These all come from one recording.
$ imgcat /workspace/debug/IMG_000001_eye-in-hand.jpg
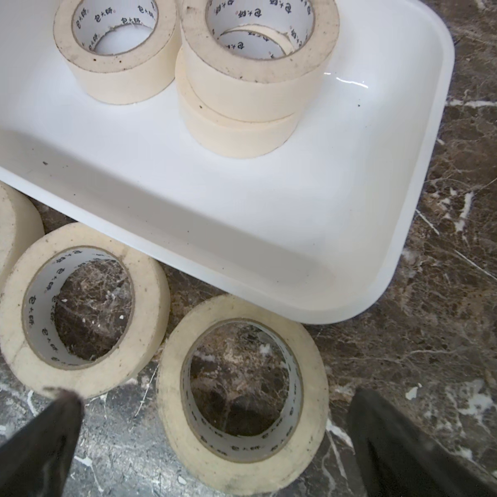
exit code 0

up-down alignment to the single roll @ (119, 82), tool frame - 10.0 cm up
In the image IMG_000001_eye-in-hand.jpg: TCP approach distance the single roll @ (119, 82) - 22.3 cm
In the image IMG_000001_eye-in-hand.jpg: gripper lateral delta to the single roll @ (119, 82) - 9.1 cm left
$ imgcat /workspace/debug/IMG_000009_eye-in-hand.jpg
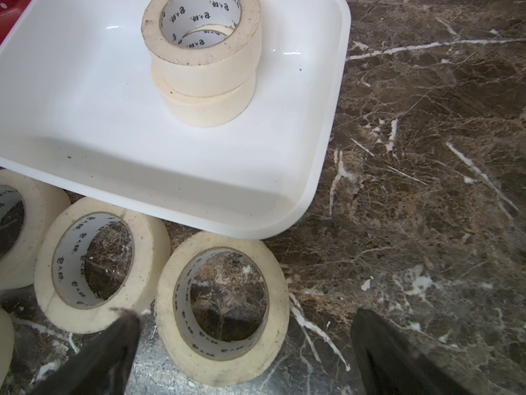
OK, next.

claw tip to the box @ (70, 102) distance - 35.3 cm
